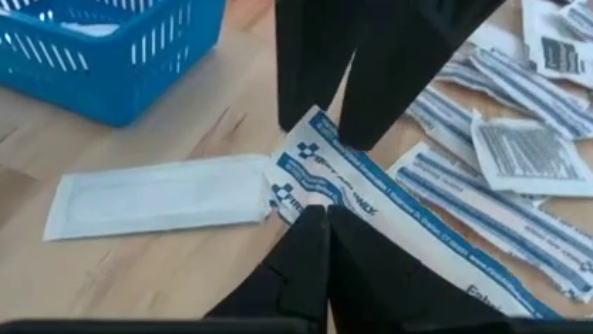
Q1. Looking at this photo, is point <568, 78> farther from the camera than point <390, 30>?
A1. Yes.

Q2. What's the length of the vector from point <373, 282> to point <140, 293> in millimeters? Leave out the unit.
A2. 115

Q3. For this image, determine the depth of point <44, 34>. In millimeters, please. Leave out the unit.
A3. 178

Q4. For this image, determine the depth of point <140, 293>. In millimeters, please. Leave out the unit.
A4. 161

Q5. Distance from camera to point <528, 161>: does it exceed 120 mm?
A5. Yes.

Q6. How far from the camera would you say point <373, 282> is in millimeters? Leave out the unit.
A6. 70

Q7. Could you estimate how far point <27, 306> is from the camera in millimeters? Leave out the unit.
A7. 155

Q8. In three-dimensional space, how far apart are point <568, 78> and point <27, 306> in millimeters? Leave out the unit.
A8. 292

